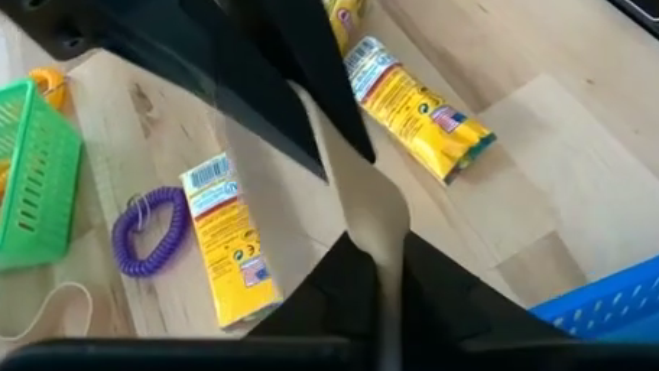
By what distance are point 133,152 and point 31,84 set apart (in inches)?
2.80

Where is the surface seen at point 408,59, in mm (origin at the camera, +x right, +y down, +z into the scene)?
(46, -74, 271)

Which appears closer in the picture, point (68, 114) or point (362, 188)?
point (362, 188)

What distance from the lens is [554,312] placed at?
5.96 inches

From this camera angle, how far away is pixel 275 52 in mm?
103

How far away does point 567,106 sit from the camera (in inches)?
9.14

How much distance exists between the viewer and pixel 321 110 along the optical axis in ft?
0.332

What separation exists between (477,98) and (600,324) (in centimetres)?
12.3

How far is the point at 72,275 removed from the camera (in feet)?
0.955

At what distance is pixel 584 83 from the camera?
23.3 centimetres

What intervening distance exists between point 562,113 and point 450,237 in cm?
8.5

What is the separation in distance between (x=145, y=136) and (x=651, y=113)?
0.960 ft

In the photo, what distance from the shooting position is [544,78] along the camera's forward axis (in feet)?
0.790

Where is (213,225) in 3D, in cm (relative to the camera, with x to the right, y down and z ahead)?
(-6.3, 2.2, 25.5)

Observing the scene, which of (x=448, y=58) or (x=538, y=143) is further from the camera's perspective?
(x=448, y=58)

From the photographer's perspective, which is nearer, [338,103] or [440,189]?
[338,103]

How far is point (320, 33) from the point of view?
0.098 meters
